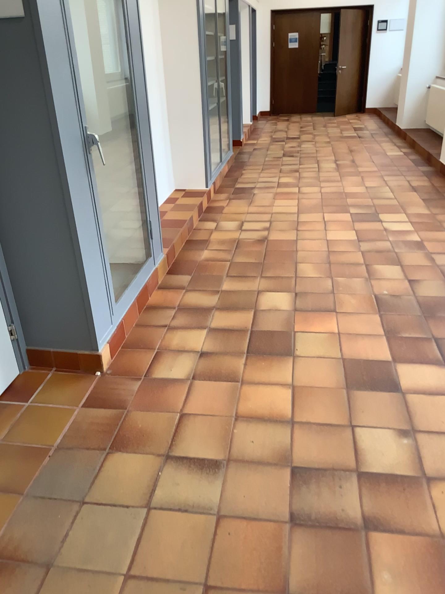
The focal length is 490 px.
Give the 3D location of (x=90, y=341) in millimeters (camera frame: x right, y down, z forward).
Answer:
(-657, 253, 2463)

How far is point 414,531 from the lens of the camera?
64.2 inches

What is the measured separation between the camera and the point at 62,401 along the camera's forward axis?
7.54 ft

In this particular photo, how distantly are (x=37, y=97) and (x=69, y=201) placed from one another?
437mm

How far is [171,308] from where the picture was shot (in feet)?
10.2

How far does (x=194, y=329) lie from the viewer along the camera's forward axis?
2877mm

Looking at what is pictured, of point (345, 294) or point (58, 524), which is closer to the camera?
point (58, 524)

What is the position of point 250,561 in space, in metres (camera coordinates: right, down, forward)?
(0.09, 0.86, 1.55)

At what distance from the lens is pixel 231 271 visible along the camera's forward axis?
3.60 m

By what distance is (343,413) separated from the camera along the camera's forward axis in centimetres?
216

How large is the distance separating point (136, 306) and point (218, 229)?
1.53 metres

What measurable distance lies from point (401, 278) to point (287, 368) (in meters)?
1.38

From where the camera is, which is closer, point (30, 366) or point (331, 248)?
point (30, 366)

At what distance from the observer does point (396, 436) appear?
79.5 inches

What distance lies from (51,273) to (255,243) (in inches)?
82.2

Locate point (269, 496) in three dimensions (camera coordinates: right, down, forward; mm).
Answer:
(171, 741, 1770)

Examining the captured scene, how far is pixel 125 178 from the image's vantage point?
10.5 ft

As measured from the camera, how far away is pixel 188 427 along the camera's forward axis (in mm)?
2119

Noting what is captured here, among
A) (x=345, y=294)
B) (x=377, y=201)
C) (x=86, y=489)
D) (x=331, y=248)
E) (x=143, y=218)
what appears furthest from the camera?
(x=377, y=201)

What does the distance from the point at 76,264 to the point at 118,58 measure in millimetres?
1393

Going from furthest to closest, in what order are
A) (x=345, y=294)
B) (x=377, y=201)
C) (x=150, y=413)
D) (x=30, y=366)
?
(x=377, y=201) → (x=345, y=294) → (x=30, y=366) → (x=150, y=413)

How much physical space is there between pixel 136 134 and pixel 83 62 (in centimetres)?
51

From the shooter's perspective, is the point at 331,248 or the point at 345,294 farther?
the point at 331,248
